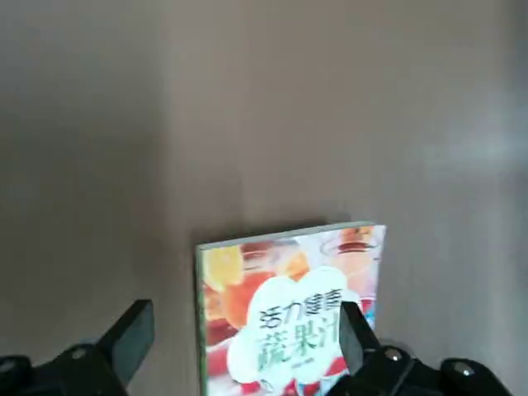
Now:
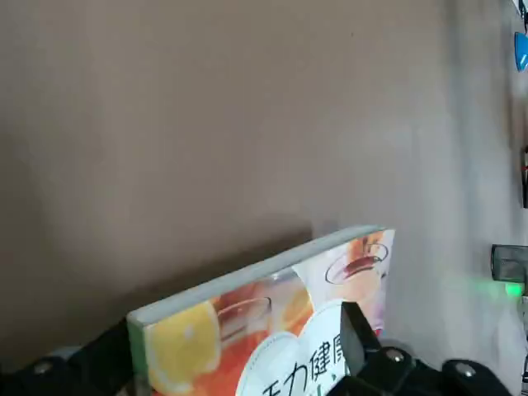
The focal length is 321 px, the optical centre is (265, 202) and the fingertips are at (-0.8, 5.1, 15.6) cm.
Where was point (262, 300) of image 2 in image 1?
[272, 253]
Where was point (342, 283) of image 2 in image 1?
[335, 256]
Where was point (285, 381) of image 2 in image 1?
[284, 308]
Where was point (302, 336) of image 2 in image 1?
[299, 283]
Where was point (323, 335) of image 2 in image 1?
[316, 288]
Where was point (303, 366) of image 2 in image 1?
[298, 303]
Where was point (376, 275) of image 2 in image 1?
[368, 257]
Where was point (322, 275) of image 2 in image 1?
[317, 247]
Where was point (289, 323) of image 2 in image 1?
[290, 272]
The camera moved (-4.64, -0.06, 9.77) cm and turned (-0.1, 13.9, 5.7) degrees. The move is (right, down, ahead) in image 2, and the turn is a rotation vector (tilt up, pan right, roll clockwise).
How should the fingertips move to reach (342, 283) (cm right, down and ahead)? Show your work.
Same point in image 1: (335, 256)
Lens distortion: small
Without the rotation = (335, 256) rotated by (0.1, -13.9, -5.7) degrees = (261, 251)
Shift in x = 261 - 342 = -81 px
Pixels from centre = 261 - 265 = -4 px
Depth = (focal length * move right - pixels from centre * move ahead) / shift = (321 * (-4.64) - (-4) * 9.77) / (-81) = (-1489.44 - (-39.08)) / (-81) = -1450.36 / (-81) = 17.9 cm
Right of the camera = (x - centre x) * depth / focal length = (342 - 265) * 17.9 / 321 = 4.3 cm
Down from the camera = (y - centre y) * depth / focal length = (283 - 202) * 17.9 / 321 = 4.5 cm
From the fingertips = (right, down, depth) - fingertips = (4.3, 4.5, 17.9) - (-0.8, 5.1, 15.6) = (5.1, -0.6, 2.3) cm
If I closed now, would that point be between the fingertips? no
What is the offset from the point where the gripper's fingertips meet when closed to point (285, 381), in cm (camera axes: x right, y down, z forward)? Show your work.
Same point in image 1: (284, 308)
Lens distortion: small
Without the rotation = (284, 308) rotated by (0.1, -13.9, -5.7) degrees = (216, 310)
Shift in y = 310 - 381 = -71 px
Pixels from centre = 310 - 202 = 108 px
Depth = (focal length * move down - pixels from centre * move ahead) / shift = (321 * (-0.06) - 108 * 9.77) / (-71) = (-19.26 - 1055.16) / (-71) = -1074.42 / (-71) = 15.1 cm
Right of the camera = (x - centre x) * depth / focal length = (285 - 265) * 15.1 / 321 = 0.9 cm
Down from the camera = (y - centre y) * depth / focal length = (381 - 202) * 15.1 / 321 = 8.4 cm
From the fingertips = (right, down, depth) - fingertips = (0.9, 8.4, 15.1) - (-0.8, 5.1, 15.6) = (1.7, 3.3, -0.5) cm
If I closed now, would that point be between the fingertips? no
